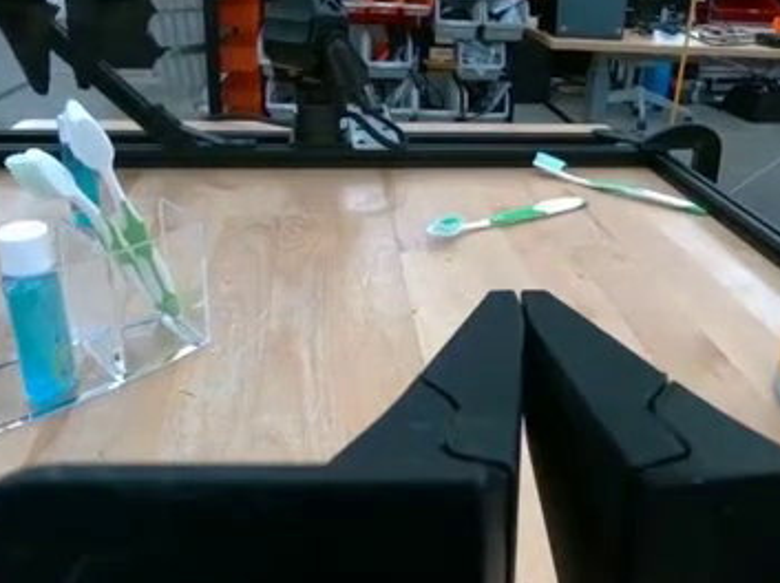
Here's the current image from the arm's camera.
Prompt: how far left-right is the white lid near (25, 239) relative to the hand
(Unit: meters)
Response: 0.207 m left

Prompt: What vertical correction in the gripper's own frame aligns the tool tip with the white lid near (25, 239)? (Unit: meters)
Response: 0.080 m down

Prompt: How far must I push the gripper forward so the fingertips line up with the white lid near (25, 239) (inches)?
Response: 8.1 in

